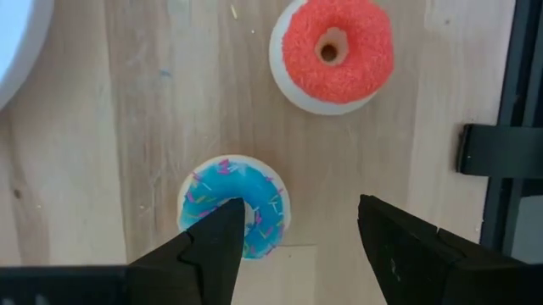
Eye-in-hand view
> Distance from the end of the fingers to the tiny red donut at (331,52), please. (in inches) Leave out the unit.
2.4
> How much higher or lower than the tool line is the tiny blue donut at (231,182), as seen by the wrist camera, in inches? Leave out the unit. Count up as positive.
0.2
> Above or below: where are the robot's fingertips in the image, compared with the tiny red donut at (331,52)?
below
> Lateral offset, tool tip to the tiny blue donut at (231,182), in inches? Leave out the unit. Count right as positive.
-1.1
